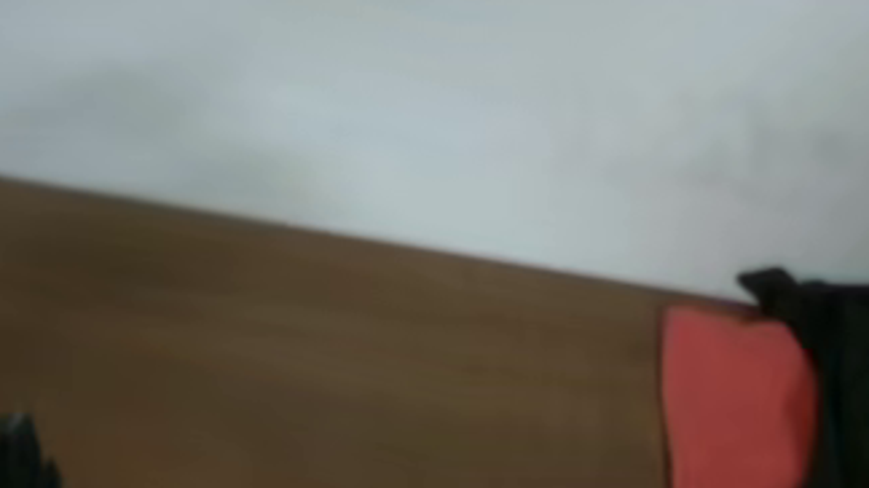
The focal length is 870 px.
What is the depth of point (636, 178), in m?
0.671
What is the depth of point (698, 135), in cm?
63.4
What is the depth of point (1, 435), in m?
0.086
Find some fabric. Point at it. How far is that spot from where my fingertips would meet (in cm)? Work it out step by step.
Where the fingertips would meet: at (449, 461), depth ≈ 9.5 cm
Fabric: at (736, 368), depth ≈ 67.6 cm
Forward = object depth − fingertip depth = 67.6 − 9.5 = 58.1 cm
Right of the fingertips ≈ 22.2 cm
Down from the fingertips ≈ 14.2 cm
Total distance = √(forward² + right² + down²) = √(58.1² + 22.2² + 14.2²) = 63.8 cm
